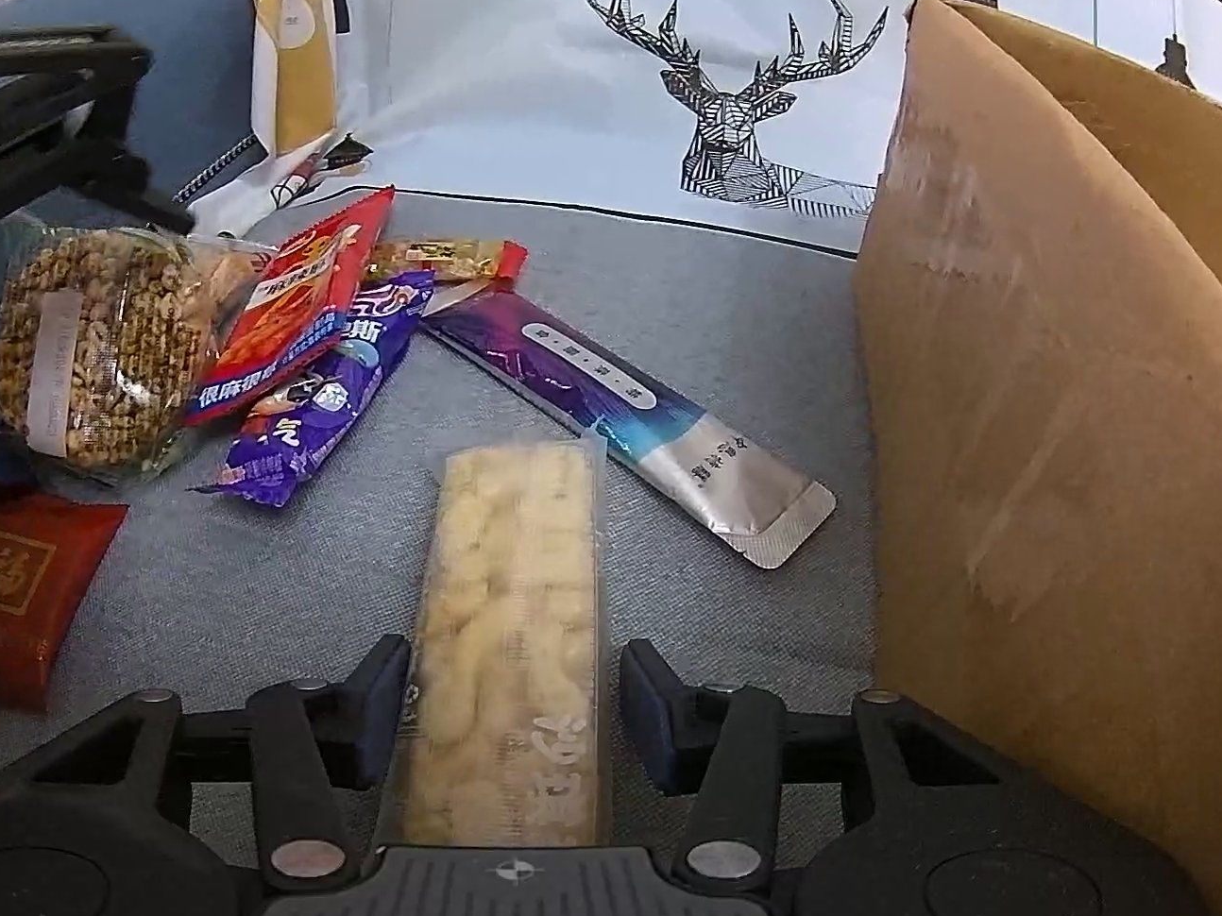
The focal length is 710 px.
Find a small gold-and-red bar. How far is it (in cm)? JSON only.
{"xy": [448, 258], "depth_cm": 27.2}
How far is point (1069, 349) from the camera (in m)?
0.084
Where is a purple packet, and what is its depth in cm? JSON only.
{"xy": [315, 404], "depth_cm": 21.2}
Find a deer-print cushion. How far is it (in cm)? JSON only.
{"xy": [714, 45], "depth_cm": 34.7}
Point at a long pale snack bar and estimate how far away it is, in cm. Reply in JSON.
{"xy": [509, 612], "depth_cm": 13.2}
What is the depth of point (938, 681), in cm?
11.8
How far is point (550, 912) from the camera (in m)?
0.051
